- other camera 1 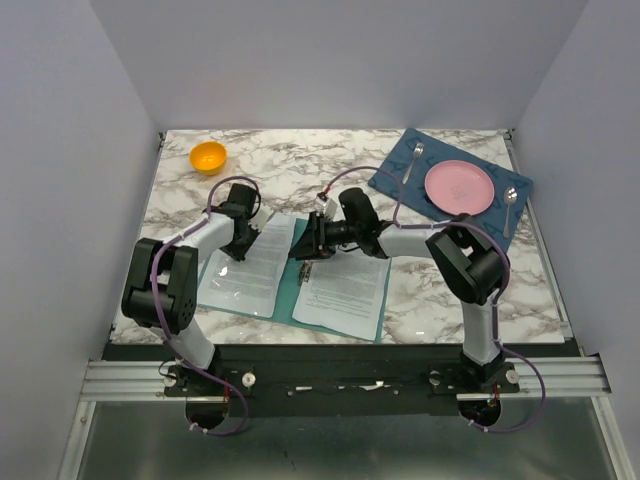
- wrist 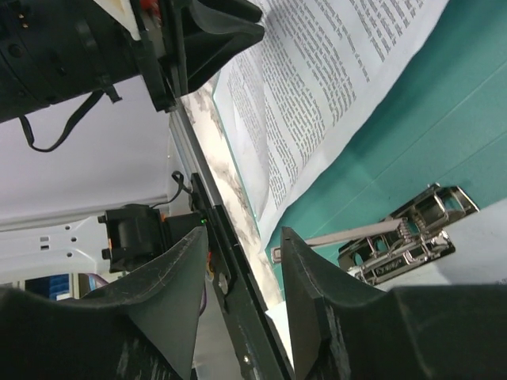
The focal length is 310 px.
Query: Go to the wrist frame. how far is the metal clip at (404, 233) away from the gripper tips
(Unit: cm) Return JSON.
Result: {"estimate_cm": 8}
